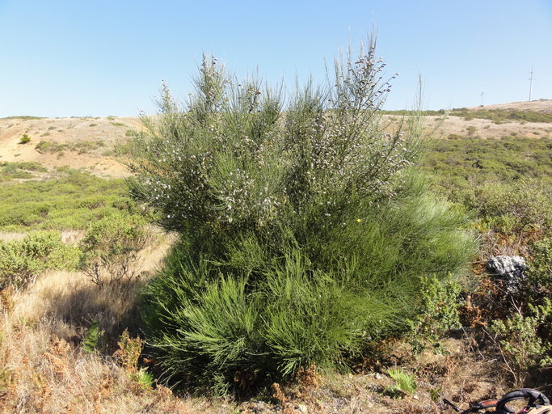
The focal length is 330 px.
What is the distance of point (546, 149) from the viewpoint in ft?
92.9

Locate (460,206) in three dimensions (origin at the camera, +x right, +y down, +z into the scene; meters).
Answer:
(3.88, -0.01, 7.05)

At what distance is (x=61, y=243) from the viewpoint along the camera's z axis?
24.3ft

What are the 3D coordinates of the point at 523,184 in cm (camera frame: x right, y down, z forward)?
(563, -51, 762)

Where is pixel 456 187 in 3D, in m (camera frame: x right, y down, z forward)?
(7.96, -0.87, 14.79)

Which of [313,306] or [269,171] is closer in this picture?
[313,306]

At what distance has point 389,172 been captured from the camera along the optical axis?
3.65 m

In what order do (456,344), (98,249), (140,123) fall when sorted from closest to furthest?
(456,344), (140,123), (98,249)

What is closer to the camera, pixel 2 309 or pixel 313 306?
pixel 313 306

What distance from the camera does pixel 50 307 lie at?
507cm

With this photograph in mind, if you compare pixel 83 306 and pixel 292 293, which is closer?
pixel 292 293

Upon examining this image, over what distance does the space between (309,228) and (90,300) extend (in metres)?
4.06

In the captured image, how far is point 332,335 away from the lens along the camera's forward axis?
2.89 m

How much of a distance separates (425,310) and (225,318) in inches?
75.7

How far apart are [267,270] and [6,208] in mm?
19701

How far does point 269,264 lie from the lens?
3.54 meters

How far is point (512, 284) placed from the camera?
3820 mm

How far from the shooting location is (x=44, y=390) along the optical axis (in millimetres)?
2725

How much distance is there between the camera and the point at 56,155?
126 feet

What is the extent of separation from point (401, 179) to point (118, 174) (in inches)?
1293

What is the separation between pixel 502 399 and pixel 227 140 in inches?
136

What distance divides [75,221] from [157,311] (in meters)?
12.2

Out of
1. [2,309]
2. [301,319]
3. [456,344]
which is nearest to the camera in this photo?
[301,319]
